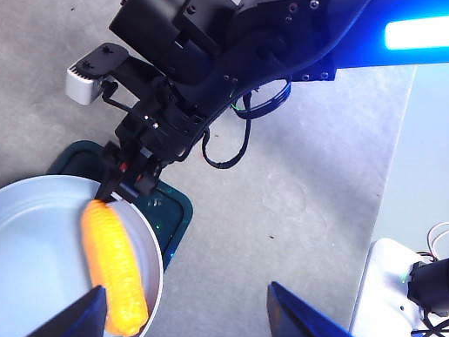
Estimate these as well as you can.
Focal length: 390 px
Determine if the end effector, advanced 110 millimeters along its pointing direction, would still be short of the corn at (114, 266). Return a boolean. True
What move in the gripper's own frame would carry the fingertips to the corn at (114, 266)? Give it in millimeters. left 72; down 122; forward 230
